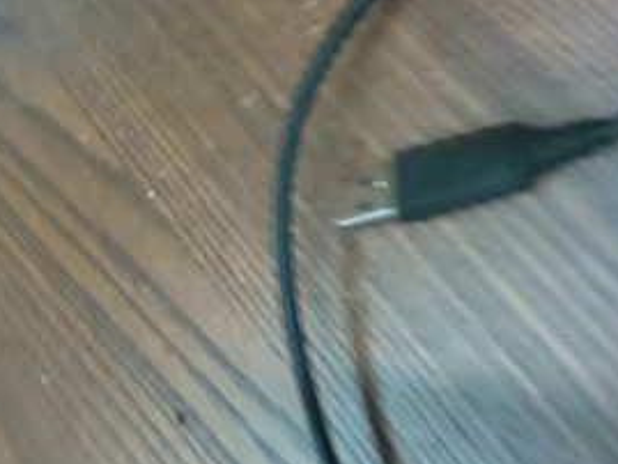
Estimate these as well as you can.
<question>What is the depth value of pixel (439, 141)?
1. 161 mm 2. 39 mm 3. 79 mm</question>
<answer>1</answer>
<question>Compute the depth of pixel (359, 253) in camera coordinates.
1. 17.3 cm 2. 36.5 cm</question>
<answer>1</answer>
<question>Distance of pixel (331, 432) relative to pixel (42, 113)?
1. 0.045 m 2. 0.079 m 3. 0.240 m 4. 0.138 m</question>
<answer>4</answer>
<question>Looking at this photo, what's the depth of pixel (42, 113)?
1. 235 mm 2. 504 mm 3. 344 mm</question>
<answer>1</answer>
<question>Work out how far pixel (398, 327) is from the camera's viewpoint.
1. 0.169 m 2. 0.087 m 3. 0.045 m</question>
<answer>1</answer>
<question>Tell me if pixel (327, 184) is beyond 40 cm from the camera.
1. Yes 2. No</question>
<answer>2</answer>
